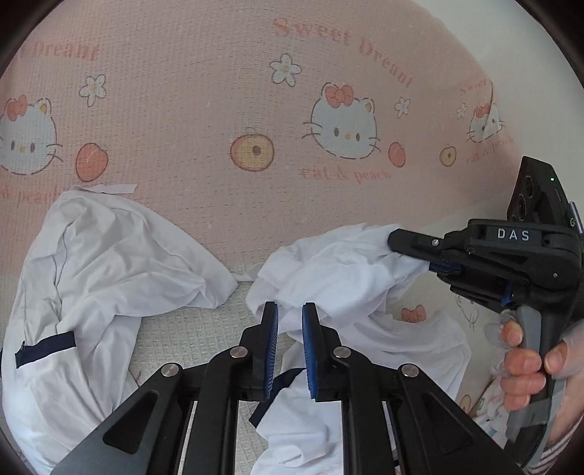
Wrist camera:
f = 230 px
* **sensor-to-spot at pixel (377, 181) distance:** 403 millimetres
* **farther target (the pink cartoon-cat bed sheet seen at (204, 110), the crumpled white garment seen at (110, 263)):** the pink cartoon-cat bed sheet
* **distance from camera to the spot at pixel (268, 198):** 303 millimetres
* **the spot at pixel (357, 150) behind the spot at pixel (223, 93) (depth):** 138 millimetres
* **depth to the spot at pixel (137, 282):** 173 millimetres
* **the spot at pixel (300, 187)-the spot at pixel (334, 287) closer to camera:** the spot at pixel (334, 287)
